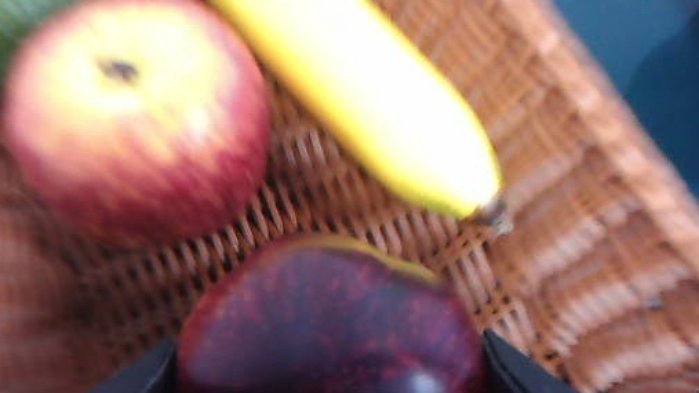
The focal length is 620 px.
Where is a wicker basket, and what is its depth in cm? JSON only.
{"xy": [570, 217], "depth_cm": 18.1}
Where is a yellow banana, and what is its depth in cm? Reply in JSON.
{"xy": [321, 51], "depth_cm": 19.3}
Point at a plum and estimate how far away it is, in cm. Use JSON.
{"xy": [328, 388], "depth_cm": 9.3}
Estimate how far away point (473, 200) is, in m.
0.180
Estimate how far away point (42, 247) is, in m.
0.199
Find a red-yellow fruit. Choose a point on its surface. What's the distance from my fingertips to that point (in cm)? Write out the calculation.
Where the fingertips would meet: pixel (336, 352), depth: about 12.3 cm
Red-yellow fruit: pixel (135, 112), depth: about 15.3 cm
Ahead = object depth - fingertip depth = 15.3 - 12.3 = 3.0 cm
Right of the fingertips: about -4.9 cm
Down from the fingertips: about -5.2 cm
Distance = sqrt(ahead^2 + right^2 + down^2) = sqrt(3.0^2 + (-4.9)^2 + (-5.2)^2) = 7.7 cm
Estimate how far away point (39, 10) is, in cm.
18.6
